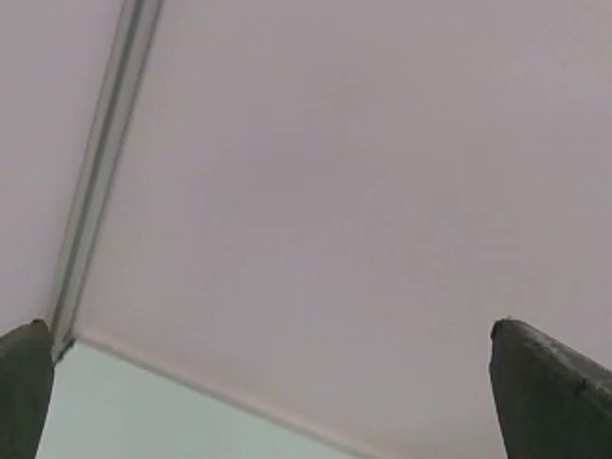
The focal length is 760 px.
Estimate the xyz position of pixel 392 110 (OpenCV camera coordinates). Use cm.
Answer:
(8.6, -11.7, 75.6)

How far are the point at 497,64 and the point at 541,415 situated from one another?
649mm

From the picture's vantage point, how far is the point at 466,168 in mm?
766

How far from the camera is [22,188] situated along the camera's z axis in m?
0.657

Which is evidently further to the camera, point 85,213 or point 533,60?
point 85,213

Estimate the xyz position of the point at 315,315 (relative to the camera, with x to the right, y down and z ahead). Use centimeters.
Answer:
(1.0, 9.7, 84.8)

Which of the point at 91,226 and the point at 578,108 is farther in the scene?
the point at 91,226

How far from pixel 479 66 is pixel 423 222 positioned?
0.167 meters

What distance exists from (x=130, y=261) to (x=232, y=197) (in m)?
0.149

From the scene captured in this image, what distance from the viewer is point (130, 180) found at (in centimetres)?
82.5

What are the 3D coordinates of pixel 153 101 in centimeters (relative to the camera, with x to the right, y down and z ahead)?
(-16.0, -13.4, 78.9)

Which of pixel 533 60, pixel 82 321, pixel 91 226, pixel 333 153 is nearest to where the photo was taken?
pixel 533 60

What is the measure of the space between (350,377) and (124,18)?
18.17 inches

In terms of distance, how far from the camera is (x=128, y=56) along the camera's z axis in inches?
30.22

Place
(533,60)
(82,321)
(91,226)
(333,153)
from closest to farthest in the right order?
(533,60) < (333,153) < (91,226) < (82,321)

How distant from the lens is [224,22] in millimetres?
751

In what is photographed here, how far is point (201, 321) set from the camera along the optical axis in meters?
0.873

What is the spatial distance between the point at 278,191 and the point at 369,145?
0.355 ft

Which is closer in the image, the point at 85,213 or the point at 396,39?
the point at 396,39

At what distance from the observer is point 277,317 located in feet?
2.809

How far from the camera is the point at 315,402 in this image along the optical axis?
0.889 metres

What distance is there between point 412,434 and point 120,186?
1.451 ft

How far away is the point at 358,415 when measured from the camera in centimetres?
88.7
